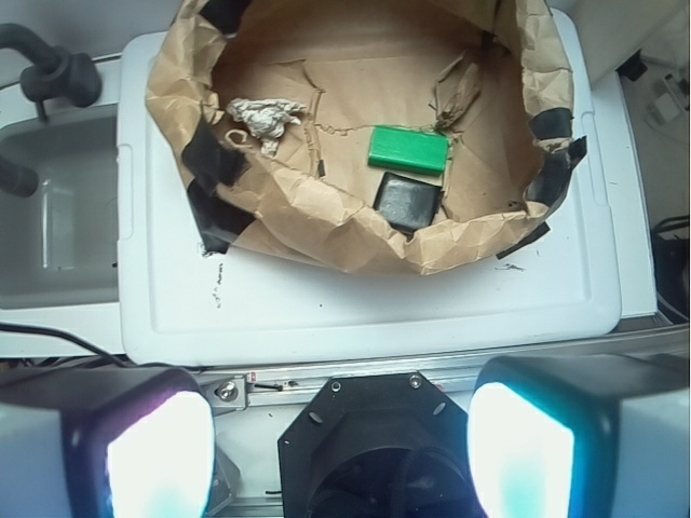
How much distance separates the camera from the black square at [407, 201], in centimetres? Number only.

27.8

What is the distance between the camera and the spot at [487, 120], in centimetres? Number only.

29.3

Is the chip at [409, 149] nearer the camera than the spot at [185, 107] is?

no

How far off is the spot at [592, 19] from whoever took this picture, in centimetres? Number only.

26.7

